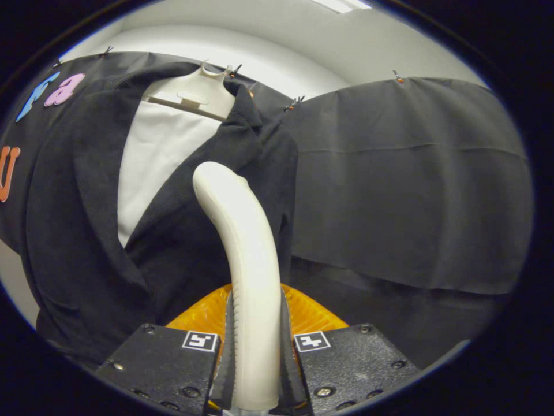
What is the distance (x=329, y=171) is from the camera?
55.0 cm

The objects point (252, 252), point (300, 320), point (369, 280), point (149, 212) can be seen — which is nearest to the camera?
point (300, 320)

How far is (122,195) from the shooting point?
138 millimetres

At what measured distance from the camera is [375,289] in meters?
0.35

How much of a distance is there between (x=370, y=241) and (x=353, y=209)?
10.8cm

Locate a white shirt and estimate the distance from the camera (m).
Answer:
(158, 156), 0.162 m

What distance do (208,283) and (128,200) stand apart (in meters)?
0.14

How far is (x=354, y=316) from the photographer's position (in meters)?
0.37

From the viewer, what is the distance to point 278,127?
0.857ft

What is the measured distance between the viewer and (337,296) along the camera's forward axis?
1.392ft

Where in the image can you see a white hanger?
[190,92]

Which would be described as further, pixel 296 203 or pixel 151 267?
pixel 296 203

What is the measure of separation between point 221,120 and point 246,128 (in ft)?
0.14

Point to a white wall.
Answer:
[289, 55]

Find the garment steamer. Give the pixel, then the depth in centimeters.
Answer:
[245,249], 10.9 centimeters

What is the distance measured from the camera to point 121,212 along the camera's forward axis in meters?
0.14

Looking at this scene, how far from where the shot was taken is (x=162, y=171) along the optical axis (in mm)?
165

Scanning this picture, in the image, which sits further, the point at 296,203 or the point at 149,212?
the point at 296,203

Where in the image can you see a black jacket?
[83, 230]

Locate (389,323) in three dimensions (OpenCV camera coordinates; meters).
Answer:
(0.278, 0.307, 0.289)

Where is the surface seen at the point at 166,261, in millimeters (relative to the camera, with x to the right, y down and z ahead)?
(-111, 62, 157)

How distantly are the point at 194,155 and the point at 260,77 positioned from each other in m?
0.98
